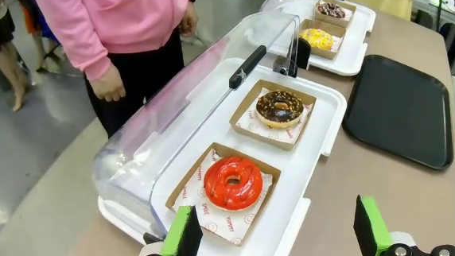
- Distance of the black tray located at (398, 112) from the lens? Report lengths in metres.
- ~0.617 m
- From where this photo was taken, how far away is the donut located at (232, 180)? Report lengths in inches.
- ~18.2 in
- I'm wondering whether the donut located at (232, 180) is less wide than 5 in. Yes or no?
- Yes
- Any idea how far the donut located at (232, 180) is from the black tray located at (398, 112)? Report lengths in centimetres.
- ~42.0 cm
